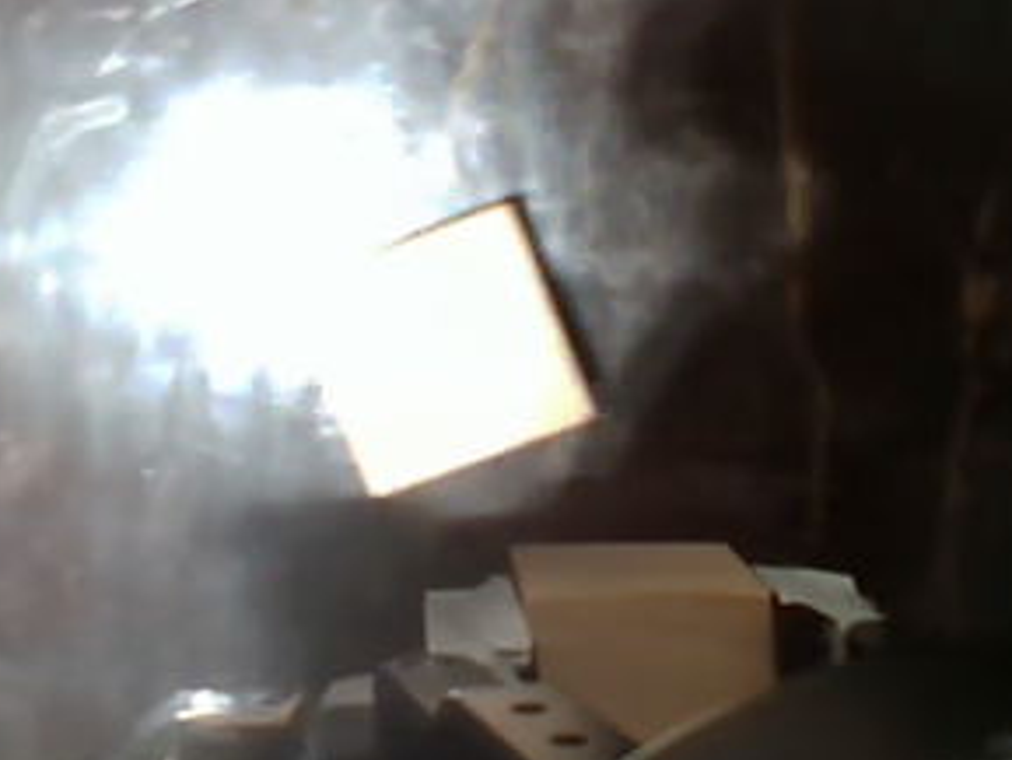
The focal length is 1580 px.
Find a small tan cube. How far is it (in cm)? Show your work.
Pixel: (449, 369)
Opposite edges: (324, 398), (555, 307)
Size in pixels = sqrt((555 - 324)^2 + (398 - 307)^2) = 248 px
Actual size: about 3.1 cm
Distance = focal length * actual size / size in pixels = 1580 * 3.1 / 248 = 19.8 cm
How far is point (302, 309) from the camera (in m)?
0.229
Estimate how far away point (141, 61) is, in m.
0.228
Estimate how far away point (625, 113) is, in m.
0.225
